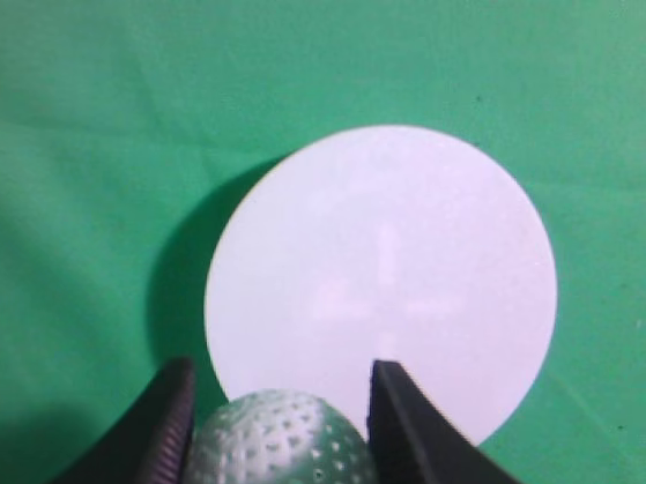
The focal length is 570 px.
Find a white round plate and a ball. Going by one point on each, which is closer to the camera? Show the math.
White round plate: pixel (387, 243), depth ~ 20.5 cm
Ball: pixel (280, 473), depth ~ 10.1 cm
Depths: 10.1 < 20.5
Closer: ball
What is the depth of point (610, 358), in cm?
21.1
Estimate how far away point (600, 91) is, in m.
0.21
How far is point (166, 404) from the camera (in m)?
0.10
